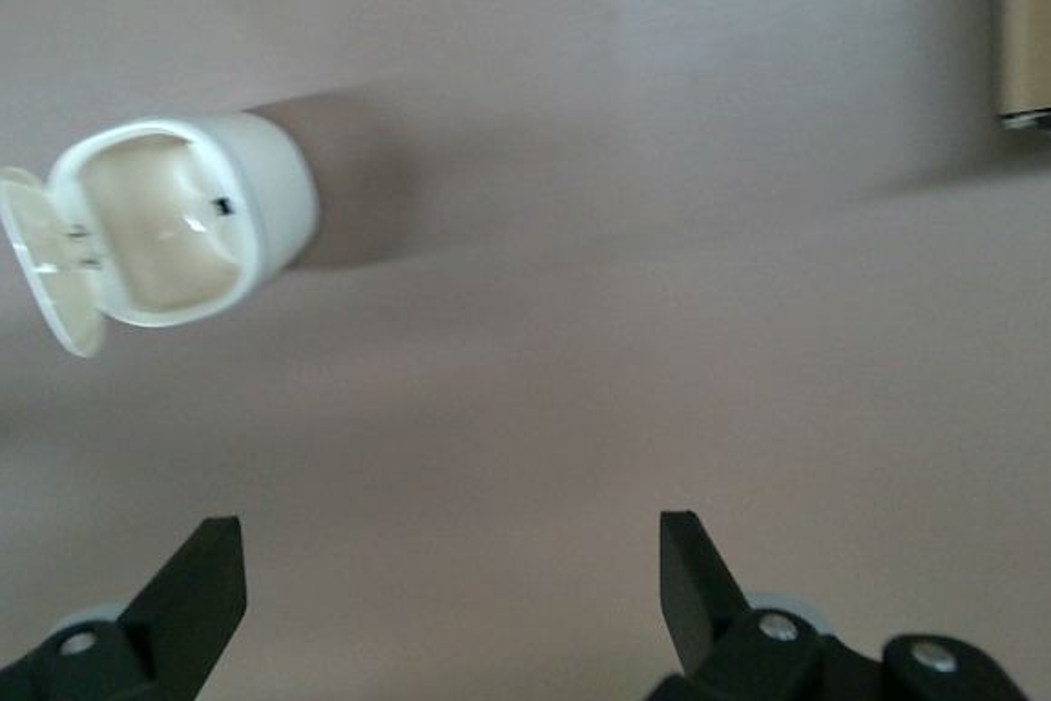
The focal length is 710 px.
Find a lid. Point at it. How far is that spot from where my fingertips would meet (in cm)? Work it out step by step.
Where the fingertips would meet: at (458, 505), depth ≈ 15.5 cm
Lid: at (42, 236), depth ≈ 41.7 cm
Ahead = object depth − fingertip depth = 41.7 − 15.5 = 26.2 cm
Right of the fingertips ≈ -26.5 cm
Down from the fingertips ≈ -7.0 cm
Distance = √(ahead² + right² + down²) = √(26.2² + (-26.5)² + (-7.0)²) = 37.9 cm
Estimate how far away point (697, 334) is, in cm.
57.1
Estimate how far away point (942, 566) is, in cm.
60.8
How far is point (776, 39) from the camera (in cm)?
50.0
